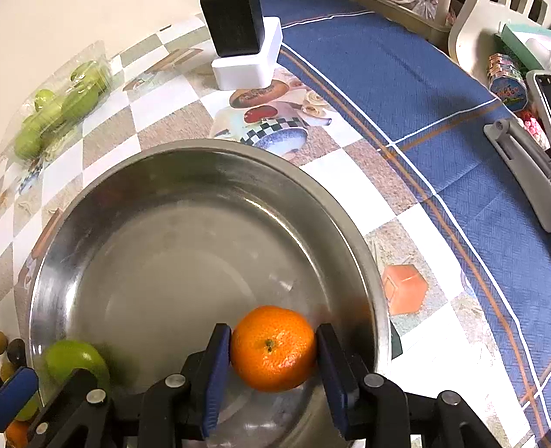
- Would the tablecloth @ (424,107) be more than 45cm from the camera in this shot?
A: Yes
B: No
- B
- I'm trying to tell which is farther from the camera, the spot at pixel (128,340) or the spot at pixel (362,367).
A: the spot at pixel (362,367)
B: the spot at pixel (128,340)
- B
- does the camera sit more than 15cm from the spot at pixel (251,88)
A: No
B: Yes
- B
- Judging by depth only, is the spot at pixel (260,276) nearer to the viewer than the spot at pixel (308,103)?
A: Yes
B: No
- A
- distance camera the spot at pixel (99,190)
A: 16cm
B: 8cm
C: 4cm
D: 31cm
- A
